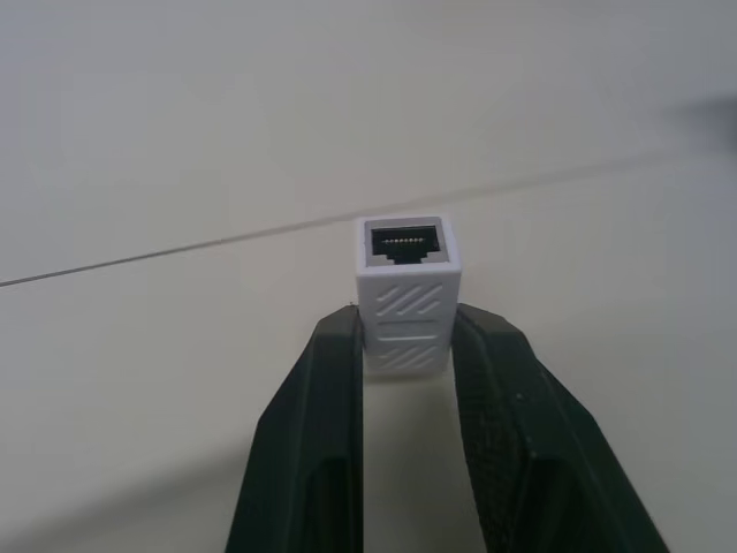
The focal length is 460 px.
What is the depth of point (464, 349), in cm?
8.6
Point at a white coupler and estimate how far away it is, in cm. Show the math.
Pixel: (405, 302)
Edges: (358, 296), (457, 296)
Apparent size = 457 - 358 = 99 px
Actual size ≈ 2.0 cm
Distance = focal length · actual size / apparent size = 460 · 2.0 / 99 = 9.3 cm
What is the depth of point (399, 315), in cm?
9.3
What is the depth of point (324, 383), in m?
0.068
